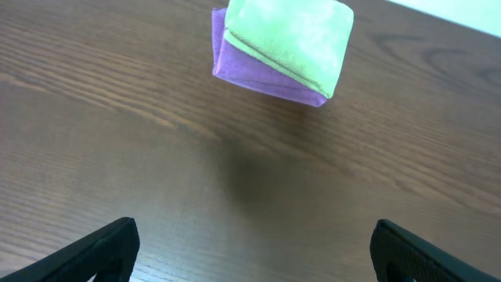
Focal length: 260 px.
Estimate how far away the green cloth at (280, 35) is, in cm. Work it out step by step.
Physical size ≈ 15.1 cm
Opposite edges: (226, 21), (345, 52)
Apparent size = √((345 - 226)² + (52 - 21)²) = 123 px
Depth = focal length × physical size / apparent size = 260 × 15.1 / 123 = 31.9 cm
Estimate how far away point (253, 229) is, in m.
0.296
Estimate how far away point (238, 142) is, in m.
0.327
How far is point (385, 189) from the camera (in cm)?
34.1
